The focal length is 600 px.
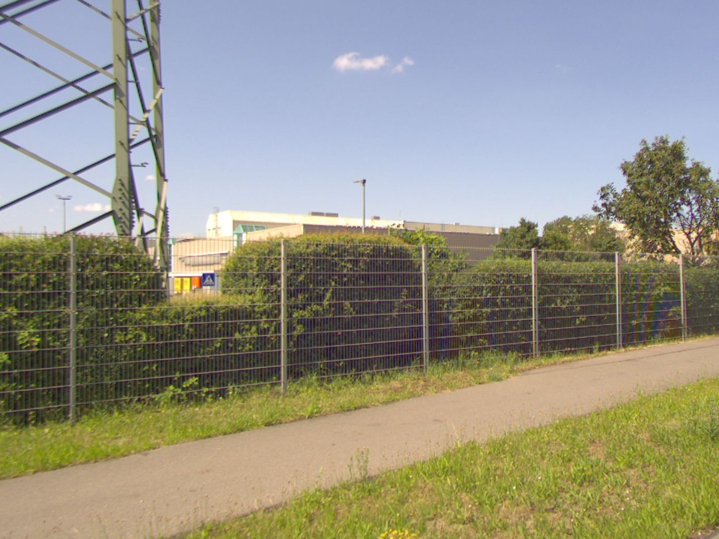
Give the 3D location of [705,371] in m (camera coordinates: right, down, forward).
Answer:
(4.87, 1.39, 8.18)

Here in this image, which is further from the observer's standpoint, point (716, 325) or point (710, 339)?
point (716, 325)

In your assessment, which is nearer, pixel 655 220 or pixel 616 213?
pixel 655 220

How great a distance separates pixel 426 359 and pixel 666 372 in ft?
12.0

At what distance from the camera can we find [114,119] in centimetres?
975

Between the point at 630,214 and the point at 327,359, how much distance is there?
12.0 metres

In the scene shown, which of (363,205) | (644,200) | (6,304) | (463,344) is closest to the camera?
(6,304)

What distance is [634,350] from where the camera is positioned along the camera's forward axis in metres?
11.0

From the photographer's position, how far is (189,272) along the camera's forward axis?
766 cm

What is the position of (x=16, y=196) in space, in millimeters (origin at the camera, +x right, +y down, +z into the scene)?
(-7065, -1462, 12914)

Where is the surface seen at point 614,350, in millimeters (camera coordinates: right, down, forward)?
(4887, 1485, 11265)

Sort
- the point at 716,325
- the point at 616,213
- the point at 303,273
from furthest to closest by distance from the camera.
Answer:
the point at 616,213 > the point at 716,325 > the point at 303,273

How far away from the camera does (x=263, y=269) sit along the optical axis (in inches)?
342

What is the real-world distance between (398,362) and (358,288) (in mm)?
1509

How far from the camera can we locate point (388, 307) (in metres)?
10.1

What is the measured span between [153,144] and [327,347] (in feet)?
22.2

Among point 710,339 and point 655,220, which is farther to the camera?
point 655,220

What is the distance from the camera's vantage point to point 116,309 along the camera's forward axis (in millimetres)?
7831

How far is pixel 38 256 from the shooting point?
7436 mm

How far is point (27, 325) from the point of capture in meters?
7.14

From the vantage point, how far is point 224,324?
27.6 feet

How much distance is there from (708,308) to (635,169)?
13.8 ft

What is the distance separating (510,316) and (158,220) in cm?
718
